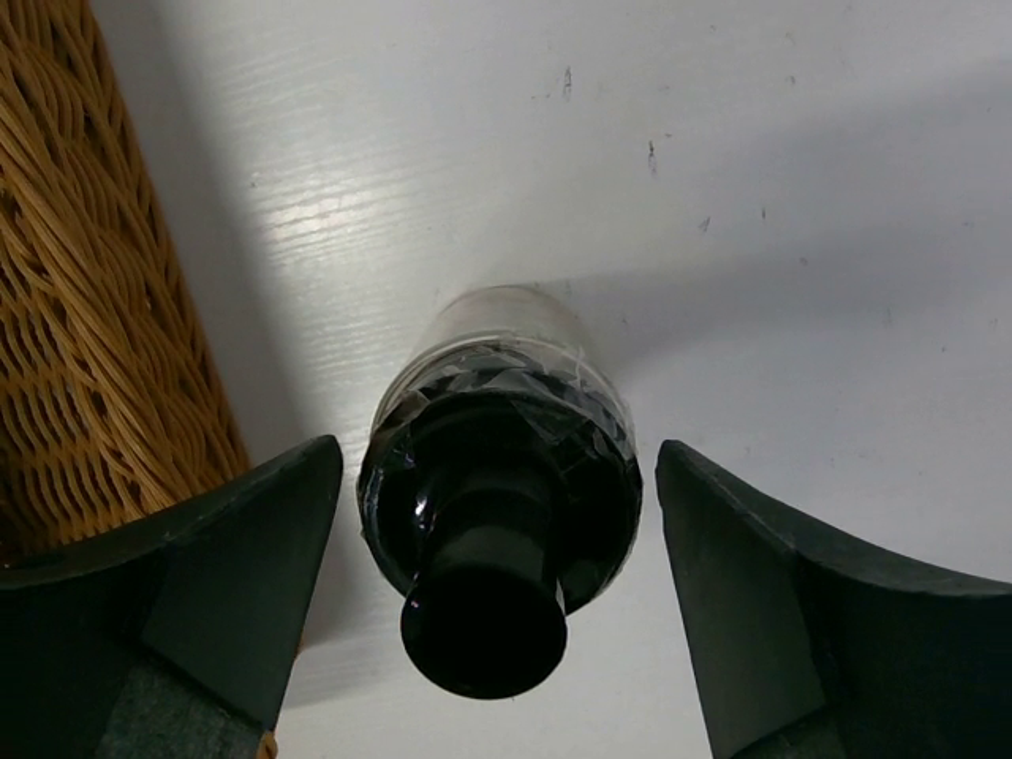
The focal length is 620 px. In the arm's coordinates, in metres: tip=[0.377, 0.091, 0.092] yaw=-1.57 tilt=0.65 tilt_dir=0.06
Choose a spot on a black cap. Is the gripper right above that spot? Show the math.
Black cap: pixel (498, 522)
Where the gripper would land: (496, 453)
Gap right in the picture ≈ 0.005 m
Gap up in the picture ≈ 0.008 m (measured in the arm's xy plane; from this camera angle, the point appears below the landing spot)
Picture right, in the arm's axes = (cos(yaw), sin(yaw)) = (cos(-1.57), sin(-1.57)) = (0.001, -1.000)
Picture up, in the arm's axes = (-sin(yaw), cos(yaw)) = (1.000, 0.001)
Move = gap right · picture right + gap up · picture up = 0.005 · (0.001, -1.000) + 0.008 · (1.000, 0.001) = (0.008, -0.005) m
Target = tip + move = (0.377, 0.091) + (0.008, -0.005) = (0.385, 0.086) m
Distance to move = √(0.008² + (-0.005)²) = 0.009 m
Lined up (within 0.02 m)? 0.009 < 0.02, so yes
